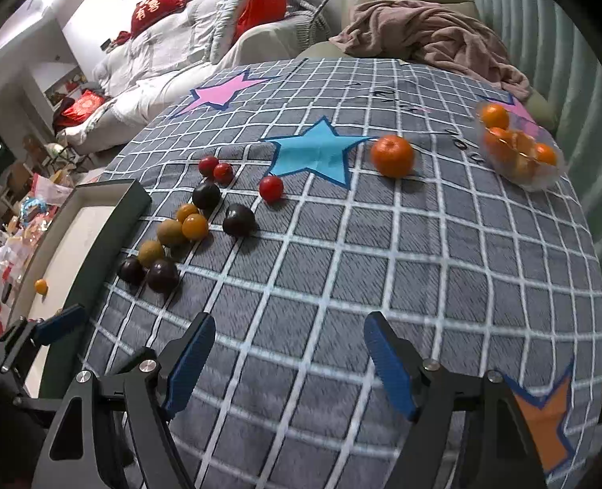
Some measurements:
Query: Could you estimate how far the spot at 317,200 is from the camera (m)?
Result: 0.202 m
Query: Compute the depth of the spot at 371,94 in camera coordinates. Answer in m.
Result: 0.296 m
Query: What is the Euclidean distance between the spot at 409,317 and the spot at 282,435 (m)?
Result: 0.105 m
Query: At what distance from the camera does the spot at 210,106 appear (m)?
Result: 0.370 m
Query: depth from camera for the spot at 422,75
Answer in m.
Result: 0.335 m
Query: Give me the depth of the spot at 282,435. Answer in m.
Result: 0.110 m
